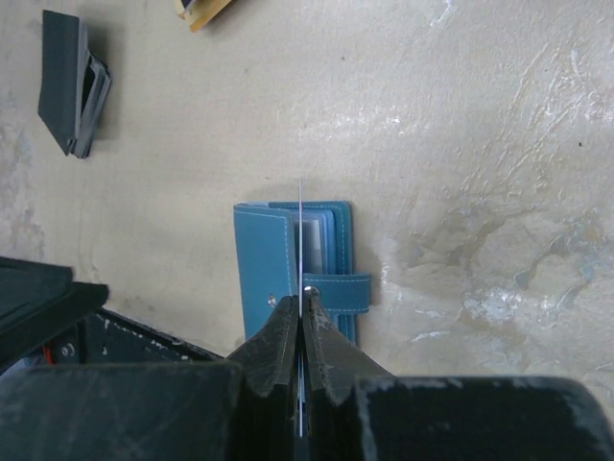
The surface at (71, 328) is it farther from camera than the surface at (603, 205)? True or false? True
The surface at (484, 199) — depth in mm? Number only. 195
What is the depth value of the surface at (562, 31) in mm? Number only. 168
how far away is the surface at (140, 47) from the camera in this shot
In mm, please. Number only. 311
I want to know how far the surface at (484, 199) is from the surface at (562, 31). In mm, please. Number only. 74
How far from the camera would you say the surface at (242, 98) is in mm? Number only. 265
